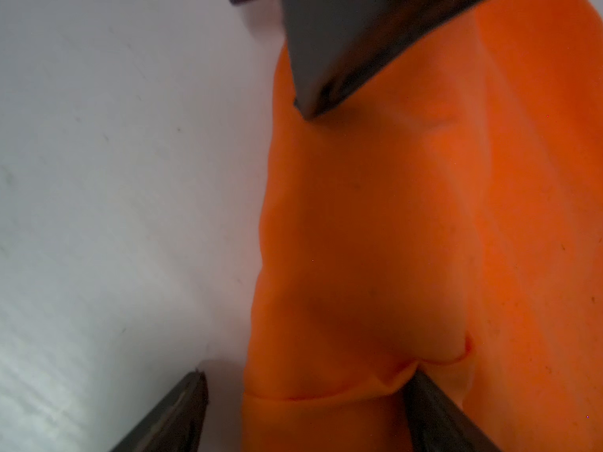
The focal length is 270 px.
**how much sideways and how much vertical for the gripper to target the orange cloth at [436, 235]
(Unit: millimeters)**
52 to the right; 43 up

**What advance is still needed to bring the fingertips level with the orange cloth at [436, 235] in millimeters? Leave out the unit.**
29

